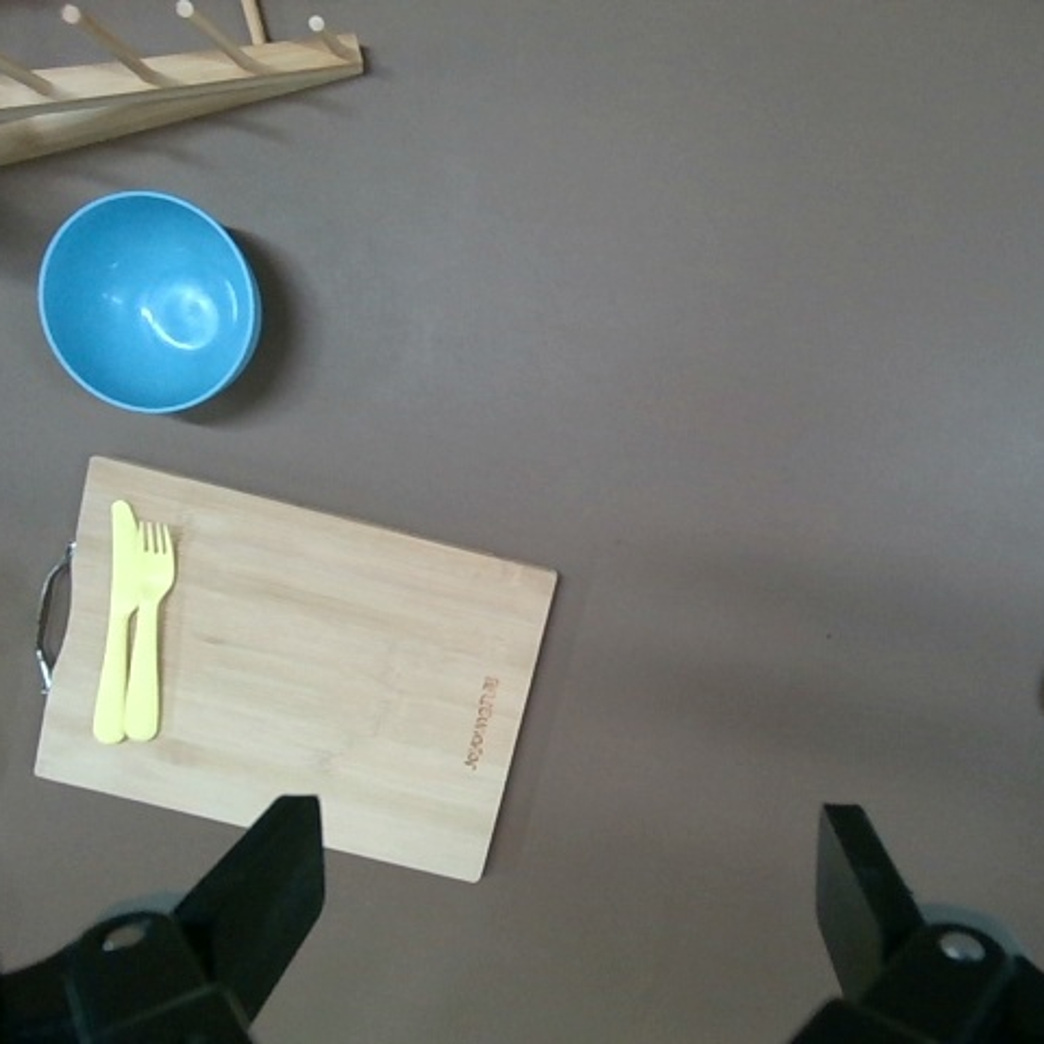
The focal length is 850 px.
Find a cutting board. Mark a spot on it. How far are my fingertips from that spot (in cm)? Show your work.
Where the fingertips would meet: pixel (571, 849), depth ~ 16.4 cm
Cutting board: pixel (349, 662), depth ~ 59.3 cm
Forward = object depth - fingertip depth = 59.3 - 16.4 = 42.9 cm
Right of the fingertips ~ -18.4 cm
Down from the fingertips ~ 3.0 cm
Total distance = sqrt(forward**2 + right**2 + down**2) = sqrt(42.9**2 + (-18.4)**2 + 3.0**2) = 46.8 cm
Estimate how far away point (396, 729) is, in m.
0.599
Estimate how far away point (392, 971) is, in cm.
63.2
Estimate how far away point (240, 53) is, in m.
0.511
